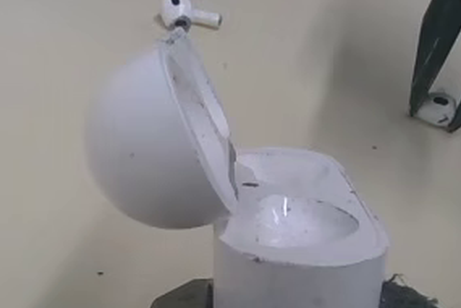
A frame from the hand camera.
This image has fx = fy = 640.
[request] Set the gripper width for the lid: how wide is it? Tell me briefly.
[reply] I'd estimate 1.9 cm.
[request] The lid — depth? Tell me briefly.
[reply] The depth is 7.4 cm.
